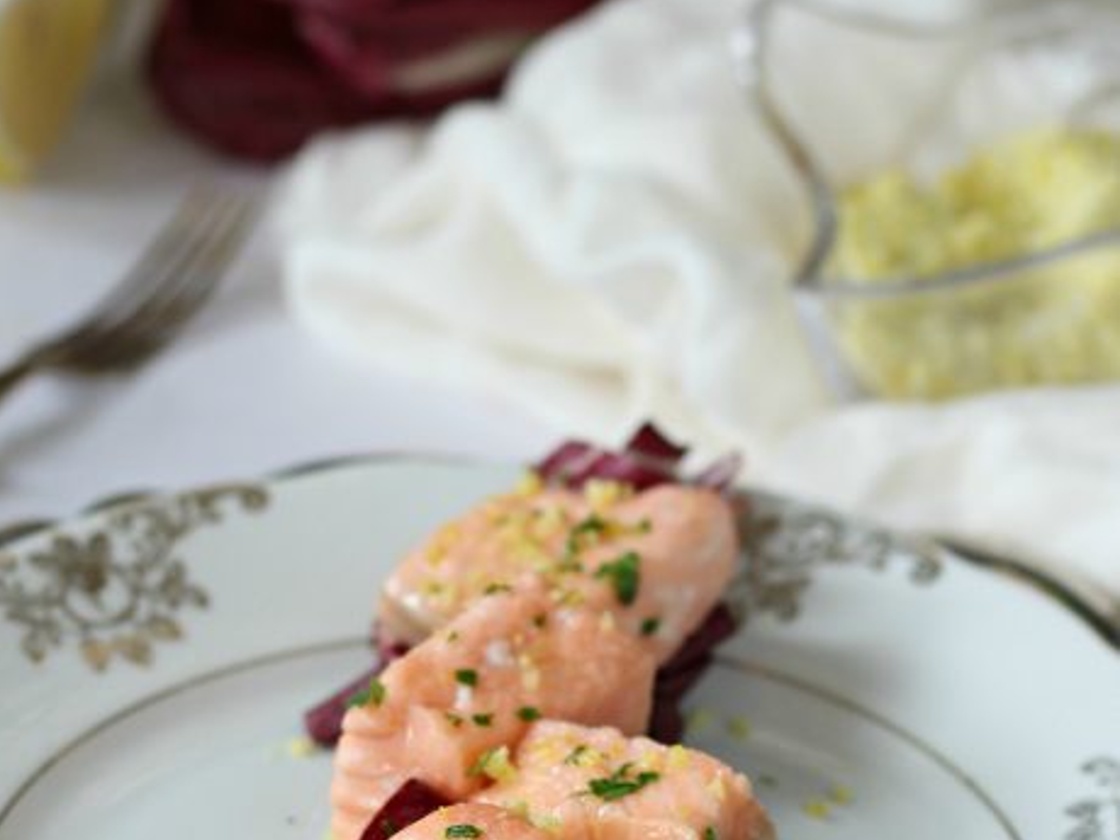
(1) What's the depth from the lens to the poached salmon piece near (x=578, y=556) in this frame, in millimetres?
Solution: 626 mm
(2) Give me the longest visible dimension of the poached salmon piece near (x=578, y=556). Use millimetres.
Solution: 49 mm
